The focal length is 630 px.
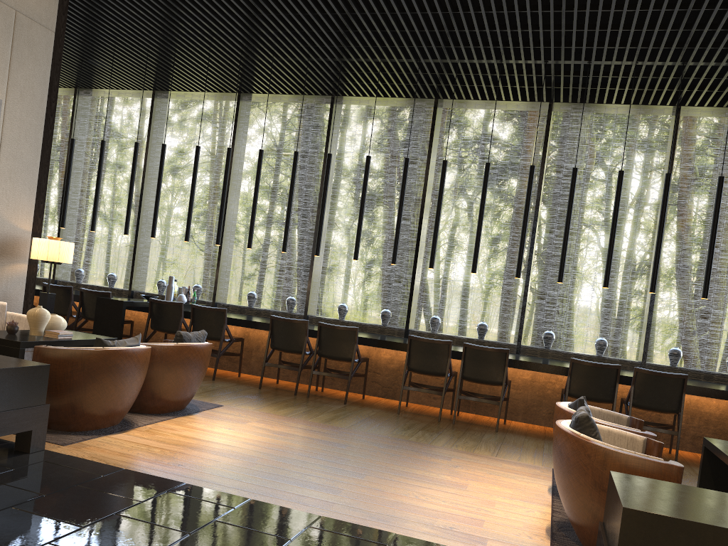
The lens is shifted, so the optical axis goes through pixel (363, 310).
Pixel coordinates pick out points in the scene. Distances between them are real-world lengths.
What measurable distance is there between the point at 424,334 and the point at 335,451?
13.5 feet

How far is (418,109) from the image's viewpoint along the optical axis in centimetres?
2191

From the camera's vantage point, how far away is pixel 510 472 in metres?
4.66

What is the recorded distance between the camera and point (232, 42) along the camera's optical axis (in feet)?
24.7

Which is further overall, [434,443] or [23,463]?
[434,443]

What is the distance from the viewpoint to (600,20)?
6232 mm

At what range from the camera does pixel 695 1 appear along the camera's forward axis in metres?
5.67

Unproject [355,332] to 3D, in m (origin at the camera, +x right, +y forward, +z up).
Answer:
(-0.10, 6.73, -0.24)

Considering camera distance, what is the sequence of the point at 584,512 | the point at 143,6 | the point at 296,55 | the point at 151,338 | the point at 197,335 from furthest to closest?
the point at 151,338, the point at 296,55, the point at 143,6, the point at 197,335, the point at 584,512

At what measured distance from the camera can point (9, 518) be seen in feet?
8.91

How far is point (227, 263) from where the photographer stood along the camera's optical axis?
946 cm

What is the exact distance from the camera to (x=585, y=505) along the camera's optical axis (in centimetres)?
315

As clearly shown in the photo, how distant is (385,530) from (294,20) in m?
5.58

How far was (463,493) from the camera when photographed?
13.1 feet

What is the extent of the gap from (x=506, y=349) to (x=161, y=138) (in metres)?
6.83

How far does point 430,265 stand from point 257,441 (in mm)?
3437

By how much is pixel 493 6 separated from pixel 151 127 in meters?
6.10

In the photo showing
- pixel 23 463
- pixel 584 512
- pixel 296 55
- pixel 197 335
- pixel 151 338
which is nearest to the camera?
pixel 584 512

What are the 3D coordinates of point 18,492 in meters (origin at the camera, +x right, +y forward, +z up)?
(-1.66, 3.03, -0.88)

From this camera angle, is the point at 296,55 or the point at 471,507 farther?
the point at 296,55

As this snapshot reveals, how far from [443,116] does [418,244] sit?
1769 millimetres

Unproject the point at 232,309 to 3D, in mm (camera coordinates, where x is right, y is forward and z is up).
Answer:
(-1976, 9428, 10)

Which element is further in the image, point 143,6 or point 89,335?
point 143,6
